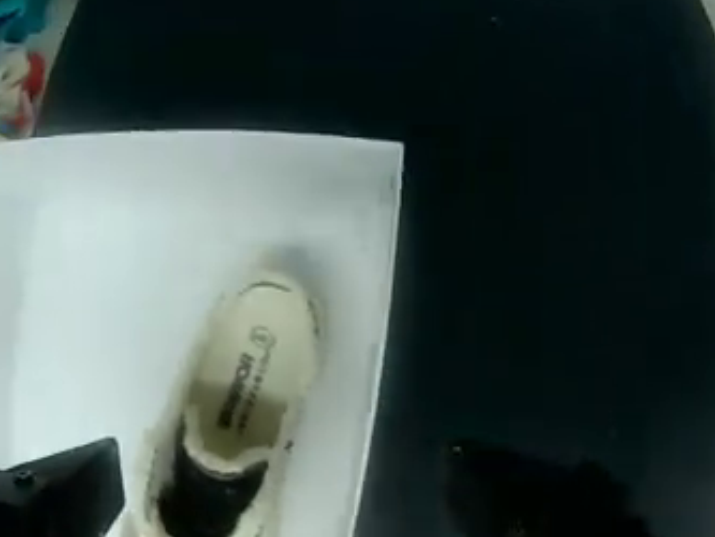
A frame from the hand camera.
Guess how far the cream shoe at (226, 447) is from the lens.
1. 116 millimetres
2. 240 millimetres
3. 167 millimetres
2. 240 millimetres
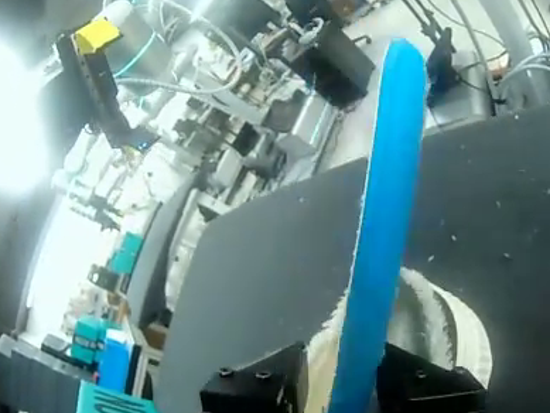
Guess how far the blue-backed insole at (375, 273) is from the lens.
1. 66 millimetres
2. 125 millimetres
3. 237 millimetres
1. 66 millimetres
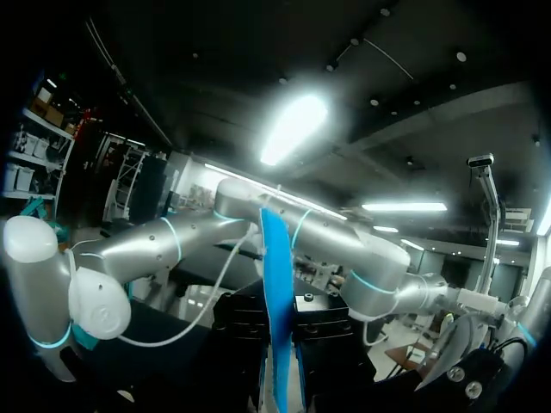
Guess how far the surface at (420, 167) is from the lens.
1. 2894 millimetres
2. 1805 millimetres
1. 2894 millimetres
